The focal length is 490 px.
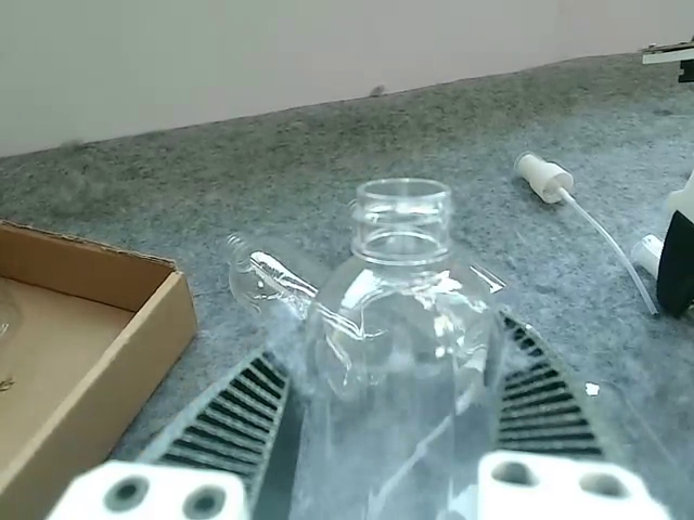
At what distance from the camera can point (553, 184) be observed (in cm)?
37.3

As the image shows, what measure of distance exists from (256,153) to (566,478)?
0.393 metres

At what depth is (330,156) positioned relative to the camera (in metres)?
0.429

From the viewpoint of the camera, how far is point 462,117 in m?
0.500

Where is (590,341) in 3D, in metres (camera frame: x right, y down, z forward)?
(0.132, 0.046, 0.265)

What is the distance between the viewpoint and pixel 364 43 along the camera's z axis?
0.456 meters

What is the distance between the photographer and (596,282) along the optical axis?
304 mm

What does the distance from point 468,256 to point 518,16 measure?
1.037ft

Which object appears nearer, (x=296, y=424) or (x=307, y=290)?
(x=296, y=424)

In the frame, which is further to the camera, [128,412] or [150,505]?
[128,412]

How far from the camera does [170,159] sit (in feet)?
1.369

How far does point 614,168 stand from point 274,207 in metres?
0.289

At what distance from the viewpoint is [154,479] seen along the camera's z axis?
0.078 metres

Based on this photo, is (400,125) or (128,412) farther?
(400,125)

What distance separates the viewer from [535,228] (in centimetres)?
35.0

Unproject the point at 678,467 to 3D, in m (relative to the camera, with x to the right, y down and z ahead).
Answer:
(0.142, 0.090, 0.209)

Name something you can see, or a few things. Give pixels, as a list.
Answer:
- clear open bottle (403, 314)

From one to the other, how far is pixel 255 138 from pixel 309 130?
52 mm
